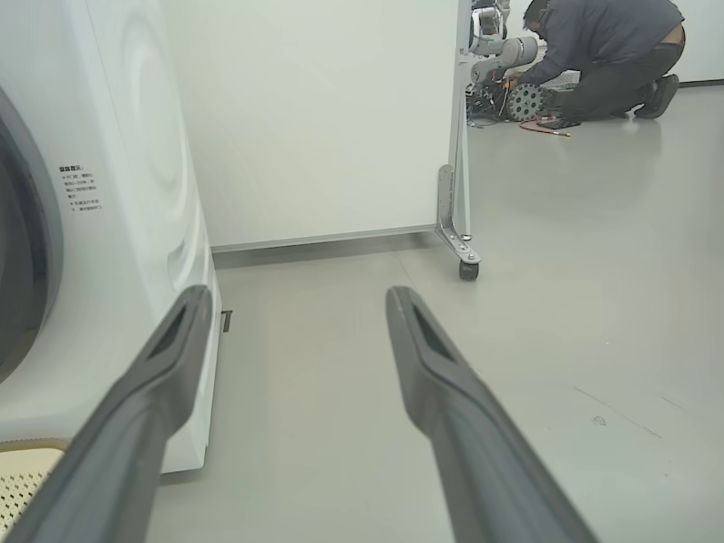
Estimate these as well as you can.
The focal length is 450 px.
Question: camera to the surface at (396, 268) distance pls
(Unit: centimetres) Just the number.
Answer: 119.8

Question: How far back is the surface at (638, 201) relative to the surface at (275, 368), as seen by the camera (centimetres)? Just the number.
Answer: 71.7

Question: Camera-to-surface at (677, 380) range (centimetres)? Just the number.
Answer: 85.3

